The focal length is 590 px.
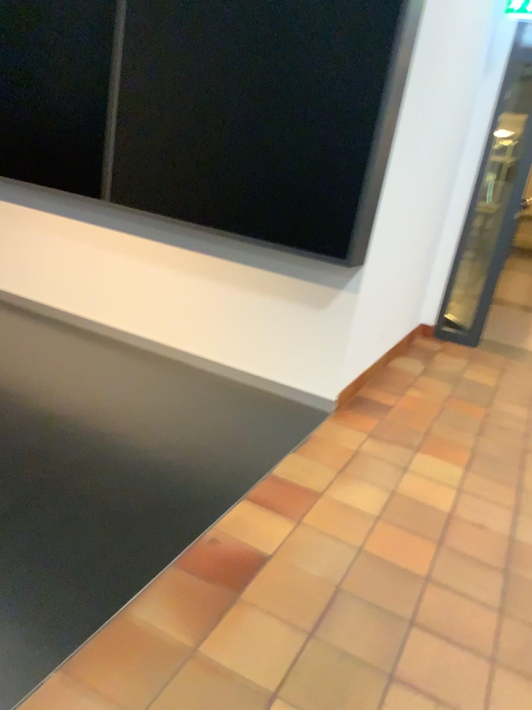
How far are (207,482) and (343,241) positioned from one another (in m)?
1.28

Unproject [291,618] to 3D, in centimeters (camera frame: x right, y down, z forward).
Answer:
(8, 84, 182)

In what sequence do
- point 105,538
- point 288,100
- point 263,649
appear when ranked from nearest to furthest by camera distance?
1. point 263,649
2. point 105,538
3. point 288,100

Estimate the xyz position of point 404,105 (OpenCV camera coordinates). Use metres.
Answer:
(0.71, -1.22, 2.98)

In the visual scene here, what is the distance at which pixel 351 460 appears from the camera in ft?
9.55

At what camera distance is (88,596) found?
1.75 meters

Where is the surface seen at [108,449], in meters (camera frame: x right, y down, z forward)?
(-0.70, 0.45, 2.61)

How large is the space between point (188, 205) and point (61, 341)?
4.38 feet

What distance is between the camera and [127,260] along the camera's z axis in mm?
3691

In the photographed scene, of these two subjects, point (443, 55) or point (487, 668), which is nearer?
point (487, 668)

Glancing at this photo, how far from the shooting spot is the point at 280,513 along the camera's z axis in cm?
237

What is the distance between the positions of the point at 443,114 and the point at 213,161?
1.87 metres

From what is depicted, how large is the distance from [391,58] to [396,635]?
95.6 inches

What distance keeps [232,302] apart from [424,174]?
1.72 m

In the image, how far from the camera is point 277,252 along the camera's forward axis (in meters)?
2.99

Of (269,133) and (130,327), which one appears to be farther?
(130,327)

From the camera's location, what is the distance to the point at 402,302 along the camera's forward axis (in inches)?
175

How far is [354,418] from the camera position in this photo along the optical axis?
11.2 feet

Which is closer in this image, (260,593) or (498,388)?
(260,593)

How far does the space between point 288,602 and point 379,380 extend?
8.07 feet

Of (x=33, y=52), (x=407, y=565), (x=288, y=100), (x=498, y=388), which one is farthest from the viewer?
(x=498, y=388)

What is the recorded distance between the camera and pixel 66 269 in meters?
3.94

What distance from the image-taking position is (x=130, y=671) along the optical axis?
5.04ft
